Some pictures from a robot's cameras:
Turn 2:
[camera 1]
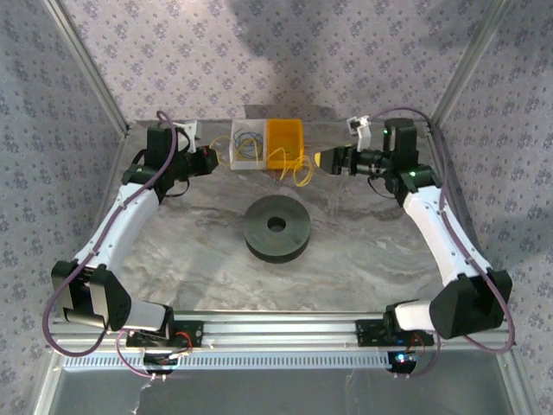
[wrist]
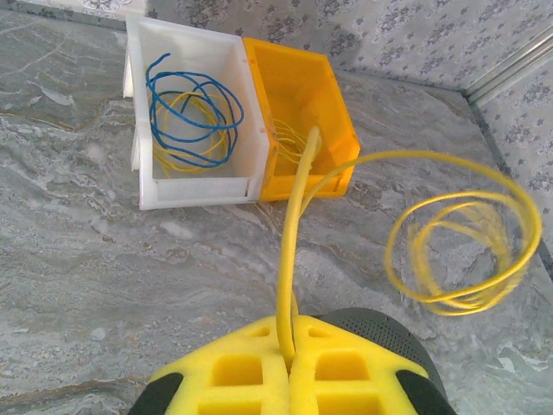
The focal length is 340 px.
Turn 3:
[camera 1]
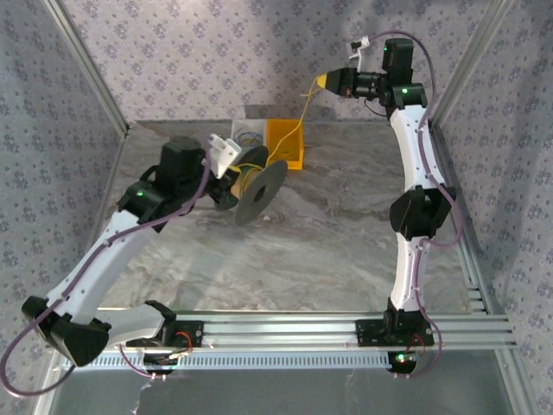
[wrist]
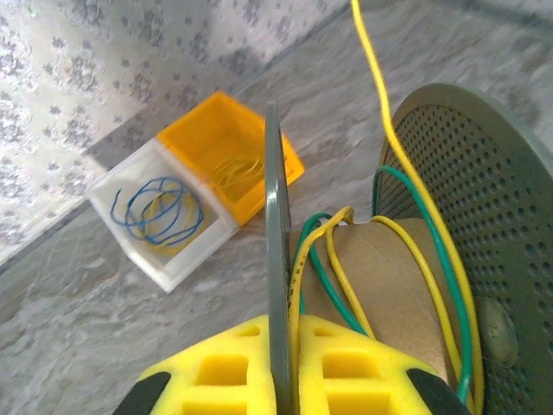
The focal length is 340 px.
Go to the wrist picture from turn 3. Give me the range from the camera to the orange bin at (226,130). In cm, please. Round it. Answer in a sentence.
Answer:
The depth is 56 centimetres.
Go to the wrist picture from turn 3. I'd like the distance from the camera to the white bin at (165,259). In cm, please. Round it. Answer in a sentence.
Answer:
The camera is 45 centimetres from the white bin at (165,259).
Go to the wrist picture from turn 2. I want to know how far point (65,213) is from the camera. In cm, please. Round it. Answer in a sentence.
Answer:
That's 30 centimetres.
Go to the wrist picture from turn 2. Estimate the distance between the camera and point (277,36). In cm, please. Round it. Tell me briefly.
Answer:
Looks like 50 centimetres.
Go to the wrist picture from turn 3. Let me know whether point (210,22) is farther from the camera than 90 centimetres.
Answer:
No.
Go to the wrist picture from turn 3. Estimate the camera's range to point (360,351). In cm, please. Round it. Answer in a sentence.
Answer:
The depth is 7 centimetres.
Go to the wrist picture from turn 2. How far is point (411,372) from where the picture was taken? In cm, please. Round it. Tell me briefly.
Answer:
Roughly 6 centimetres.
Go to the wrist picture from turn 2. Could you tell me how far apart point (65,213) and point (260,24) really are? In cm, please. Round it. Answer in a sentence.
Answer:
I'd say 35 centimetres.
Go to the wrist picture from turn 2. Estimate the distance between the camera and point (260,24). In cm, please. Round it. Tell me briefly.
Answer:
About 47 centimetres.
